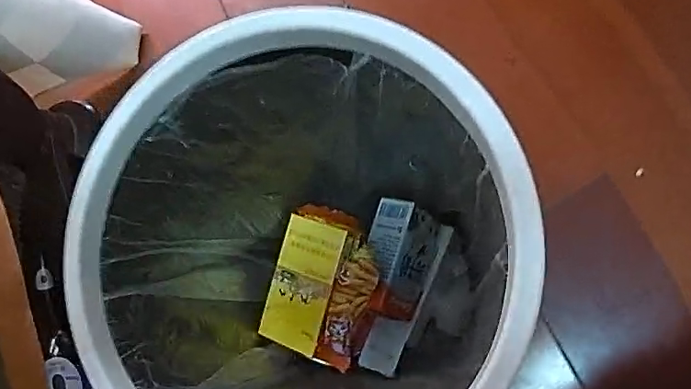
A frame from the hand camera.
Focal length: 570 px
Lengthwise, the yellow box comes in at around 0.10 metres.
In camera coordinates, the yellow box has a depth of 0.42 metres.
